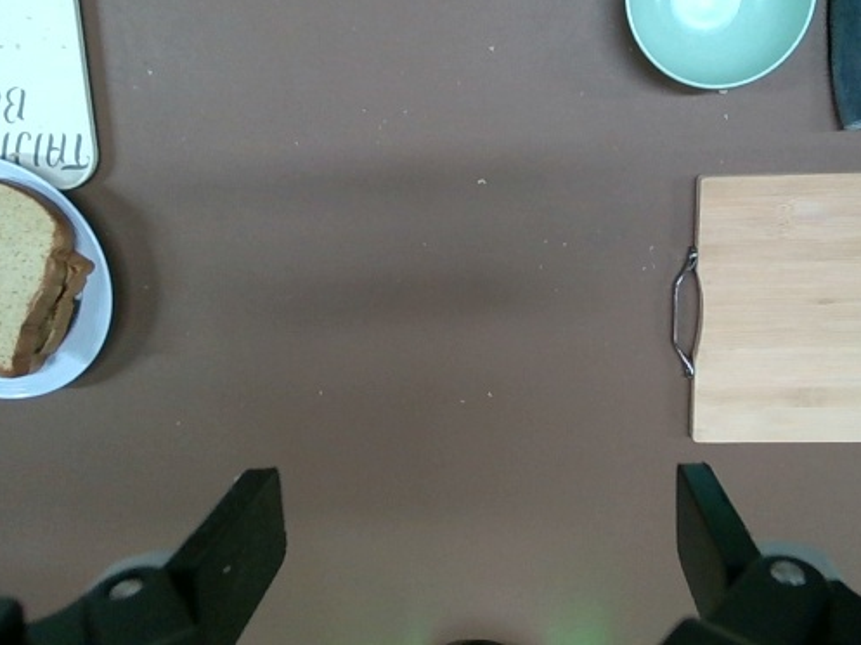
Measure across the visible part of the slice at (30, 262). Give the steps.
True size ≈ 14.9 cm
Endpoints: (30, 191), (30, 371)
Size in the image = 371 - 191 = 180 px
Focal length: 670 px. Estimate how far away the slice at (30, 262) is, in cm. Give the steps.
Depth = focal length × true size / size in the image = 670 × 14.9 / 180 = 55.5 cm
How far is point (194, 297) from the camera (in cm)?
60.3
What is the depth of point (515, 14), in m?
0.532
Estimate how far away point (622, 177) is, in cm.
55.7
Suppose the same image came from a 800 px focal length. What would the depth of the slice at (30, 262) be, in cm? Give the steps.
Depth = focal length × true size / size in the image = 800 × 14.9 / 180 = 66.2 cm
